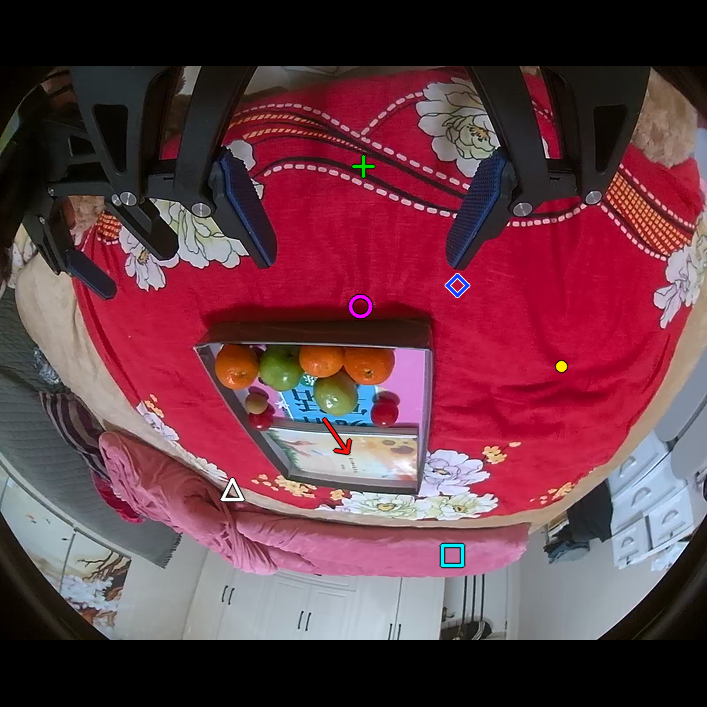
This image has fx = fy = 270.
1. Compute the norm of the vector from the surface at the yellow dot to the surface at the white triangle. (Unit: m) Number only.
0.818
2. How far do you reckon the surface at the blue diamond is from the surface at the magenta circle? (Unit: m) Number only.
0.079
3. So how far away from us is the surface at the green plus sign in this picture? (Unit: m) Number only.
0.158
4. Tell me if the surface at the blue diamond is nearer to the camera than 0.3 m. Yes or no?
yes
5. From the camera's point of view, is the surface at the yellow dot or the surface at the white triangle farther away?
surface at the white triangle
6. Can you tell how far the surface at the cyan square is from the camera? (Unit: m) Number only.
0.562
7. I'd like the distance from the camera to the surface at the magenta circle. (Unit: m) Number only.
0.220
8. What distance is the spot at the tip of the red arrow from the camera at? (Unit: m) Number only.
0.350
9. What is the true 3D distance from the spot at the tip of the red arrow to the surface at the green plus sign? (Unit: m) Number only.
0.335
